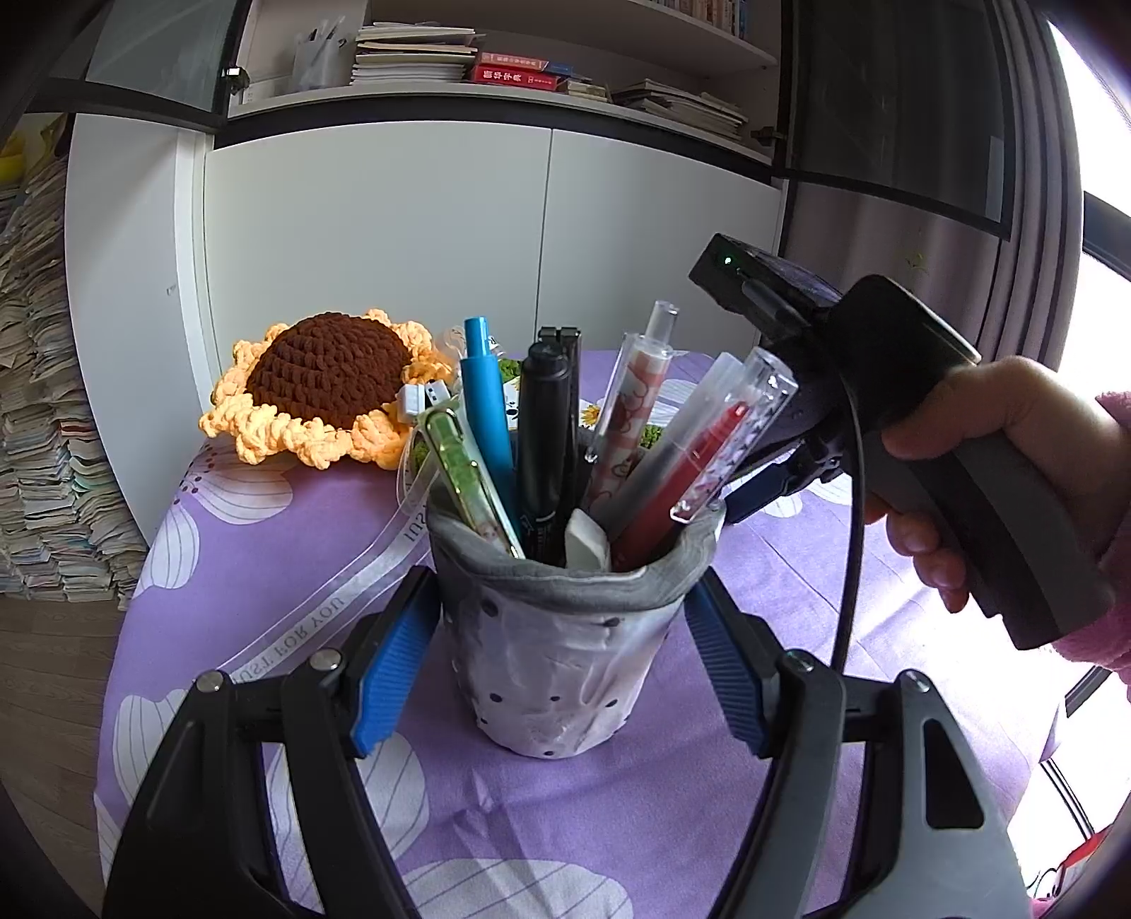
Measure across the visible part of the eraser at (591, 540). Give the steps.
Physical size ~ 1.1 cm
Endpoints: (564, 542), (607, 539)
Size in the image = sqrt((607 - 564)**2 + (542 - 539)**2) = 43 px
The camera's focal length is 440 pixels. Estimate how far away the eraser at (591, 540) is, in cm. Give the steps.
Depth = focal length * physical size / size in the image = 440 * 1.1 / 43 = 11.3 cm
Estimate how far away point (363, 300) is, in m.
0.544
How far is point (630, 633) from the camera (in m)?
0.088
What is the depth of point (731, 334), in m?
0.861
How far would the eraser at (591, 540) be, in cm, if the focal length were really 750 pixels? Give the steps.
Depth = focal length * physical size / size in the image = 750 * 1.1 / 43 = 19.2 cm
